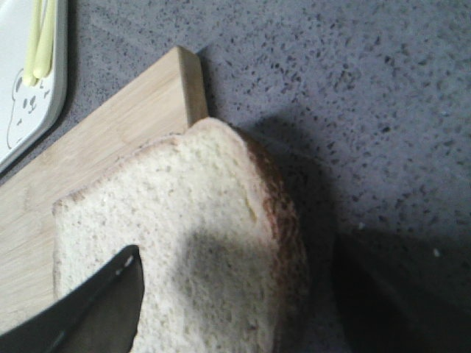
[request] how far from the bread at (203, 204) are the gripper tips right now
Measure in centimetres.
[reply] 2.9cm
